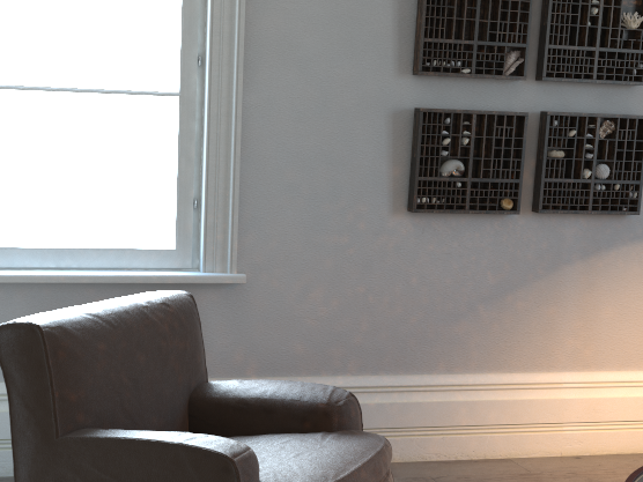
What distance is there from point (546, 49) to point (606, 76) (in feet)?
1.09

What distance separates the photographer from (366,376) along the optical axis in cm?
420

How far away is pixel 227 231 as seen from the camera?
395 cm

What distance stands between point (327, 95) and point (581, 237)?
1.27 metres

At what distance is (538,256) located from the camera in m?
4.39

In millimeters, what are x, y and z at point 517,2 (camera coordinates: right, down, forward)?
(774, -948, 4188)

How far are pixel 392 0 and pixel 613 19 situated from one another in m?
0.96

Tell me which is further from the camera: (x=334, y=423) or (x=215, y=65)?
(x=215, y=65)

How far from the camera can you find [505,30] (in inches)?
165

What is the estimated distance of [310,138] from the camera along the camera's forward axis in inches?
159

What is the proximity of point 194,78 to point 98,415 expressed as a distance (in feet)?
5.32

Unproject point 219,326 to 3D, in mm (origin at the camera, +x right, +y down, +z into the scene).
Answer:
(-401, 336, 4001)

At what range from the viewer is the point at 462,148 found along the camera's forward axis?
4.22 metres

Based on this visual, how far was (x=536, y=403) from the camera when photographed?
14.5 ft

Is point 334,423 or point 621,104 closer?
point 334,423

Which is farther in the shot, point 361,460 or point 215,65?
point 215,65

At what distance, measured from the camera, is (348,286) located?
415 cm

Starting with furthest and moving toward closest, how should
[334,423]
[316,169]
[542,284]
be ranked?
1. [542,284]
2. [316,169]
3. [334,423]

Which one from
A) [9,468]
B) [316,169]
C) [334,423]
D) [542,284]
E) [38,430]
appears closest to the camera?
[38,430]

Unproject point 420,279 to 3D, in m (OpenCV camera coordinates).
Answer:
(0.40, 0.16, 4.24)

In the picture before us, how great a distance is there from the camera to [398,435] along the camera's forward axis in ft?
13.9

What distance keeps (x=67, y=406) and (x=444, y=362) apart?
205cm

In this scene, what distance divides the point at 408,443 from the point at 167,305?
1.52 m
